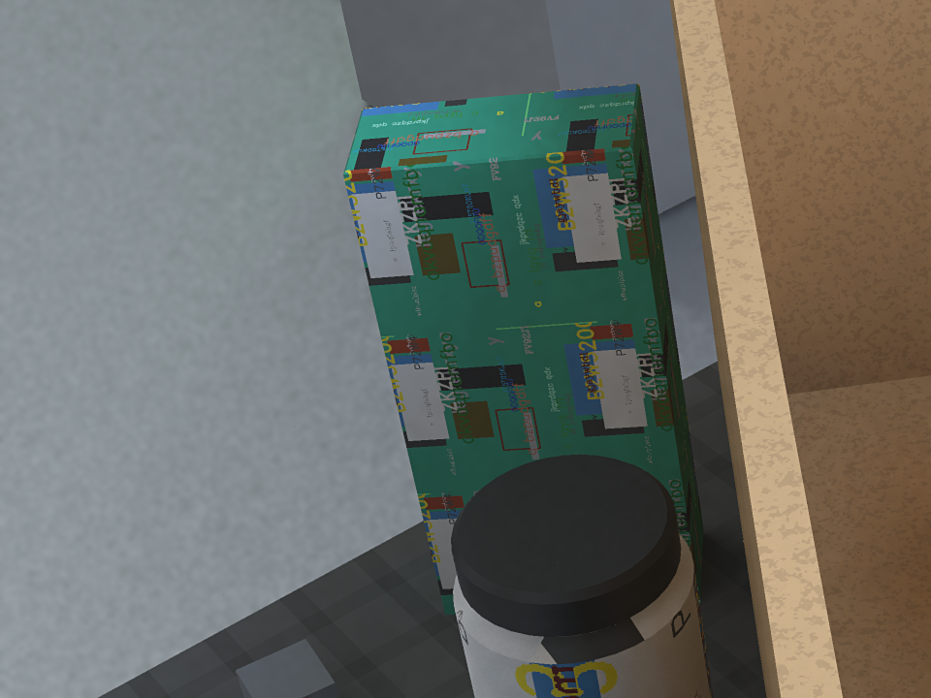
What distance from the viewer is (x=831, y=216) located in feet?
2.608

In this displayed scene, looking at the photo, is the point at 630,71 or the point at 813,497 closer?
the point at 813,497

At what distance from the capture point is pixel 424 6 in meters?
2.522

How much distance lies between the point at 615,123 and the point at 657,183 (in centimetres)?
179.4

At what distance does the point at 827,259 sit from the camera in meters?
0.805

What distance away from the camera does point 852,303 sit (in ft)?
2.675

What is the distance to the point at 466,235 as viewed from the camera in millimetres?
687

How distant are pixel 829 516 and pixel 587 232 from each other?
0.158 metres

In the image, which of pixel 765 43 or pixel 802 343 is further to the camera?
pixel 802 343

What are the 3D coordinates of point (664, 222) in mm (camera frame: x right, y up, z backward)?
(207, 132, -2471)

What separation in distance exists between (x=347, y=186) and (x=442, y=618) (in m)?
0.167

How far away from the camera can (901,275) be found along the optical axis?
0.809 m

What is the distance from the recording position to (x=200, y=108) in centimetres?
284.4

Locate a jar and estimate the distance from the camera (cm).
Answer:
[577,586], 59.0 cm

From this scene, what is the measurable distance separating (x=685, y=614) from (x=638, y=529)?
0.086 ft

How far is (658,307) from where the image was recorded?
700 mm

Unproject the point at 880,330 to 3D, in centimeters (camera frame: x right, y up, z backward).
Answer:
(14.3, 0.7, -82.2)

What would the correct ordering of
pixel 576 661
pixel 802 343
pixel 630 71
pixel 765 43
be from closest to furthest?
pixel 576 661, pixel 765 43, pixel 802 343, pixel 630 71
